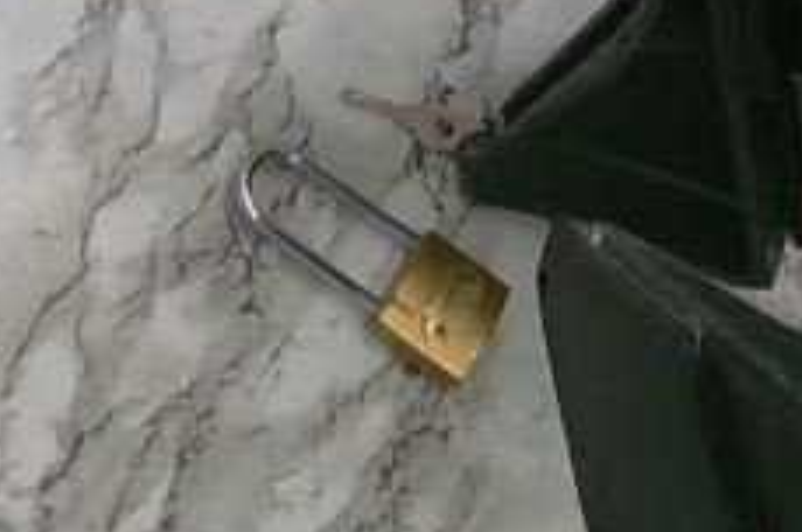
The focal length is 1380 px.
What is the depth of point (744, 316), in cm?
11.3
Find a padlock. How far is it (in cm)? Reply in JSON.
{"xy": [443, 309], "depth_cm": 33.3}
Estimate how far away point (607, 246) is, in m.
0.134
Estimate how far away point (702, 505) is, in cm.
10.4
